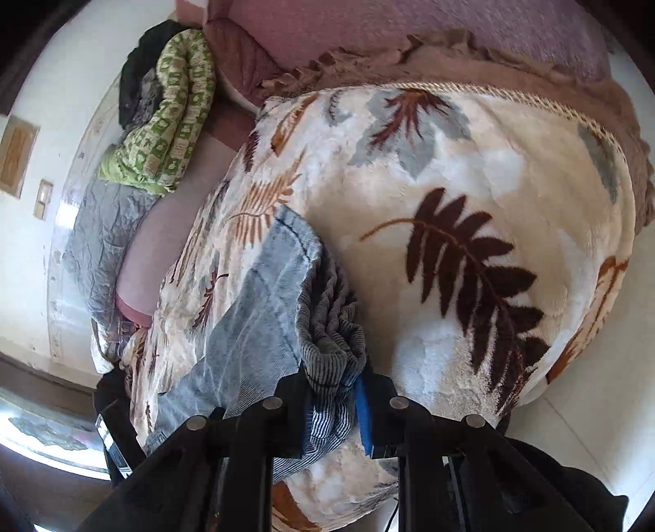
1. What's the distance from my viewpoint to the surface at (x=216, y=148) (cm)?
approximately 54.5 cm
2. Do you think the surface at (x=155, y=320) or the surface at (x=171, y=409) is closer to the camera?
the surface at (x=171, y=409)
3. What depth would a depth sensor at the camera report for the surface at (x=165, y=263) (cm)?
approximately 64.9 cm
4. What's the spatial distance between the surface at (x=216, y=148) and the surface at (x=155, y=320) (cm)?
approximately 50.9 cm
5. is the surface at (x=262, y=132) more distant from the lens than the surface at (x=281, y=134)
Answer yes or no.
yes
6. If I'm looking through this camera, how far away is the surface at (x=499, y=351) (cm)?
approximately 10.0 cm
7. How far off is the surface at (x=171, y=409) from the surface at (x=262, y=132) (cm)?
approximately 56.1 cm
